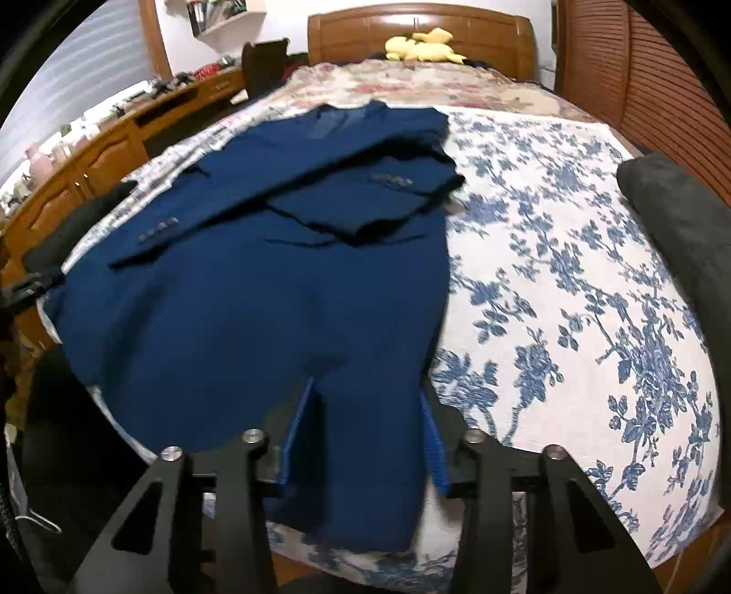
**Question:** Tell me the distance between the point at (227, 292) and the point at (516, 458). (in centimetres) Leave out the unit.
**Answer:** 17.6

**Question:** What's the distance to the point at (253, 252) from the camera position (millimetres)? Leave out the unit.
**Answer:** 200

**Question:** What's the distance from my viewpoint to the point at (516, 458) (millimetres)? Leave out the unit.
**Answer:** 69

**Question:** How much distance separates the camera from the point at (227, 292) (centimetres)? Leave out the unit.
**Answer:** 17.2

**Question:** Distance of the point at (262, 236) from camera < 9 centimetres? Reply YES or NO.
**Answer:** NO.

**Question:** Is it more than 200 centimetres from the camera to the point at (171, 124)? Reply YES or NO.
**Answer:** NO.

